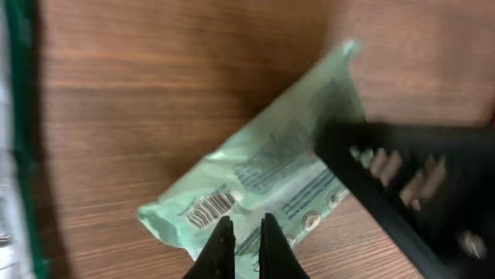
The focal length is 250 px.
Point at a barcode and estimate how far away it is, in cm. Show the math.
Pixel: (212, 206)
Edges: (190, 220), (231, 193)
Apparent size = sqrt((231 - 190)**2 + (220 - 193)**2) = 49 px
Actual size ~ 2.4 cm
Depth = focal length * actual size / apparent size = 250 * 2.4 / 49 = 12.2 cm
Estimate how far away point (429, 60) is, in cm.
17.5
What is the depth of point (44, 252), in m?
0.11
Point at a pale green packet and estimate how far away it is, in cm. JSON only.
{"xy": [264, 175], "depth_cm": 12.5}
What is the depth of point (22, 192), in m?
0.09
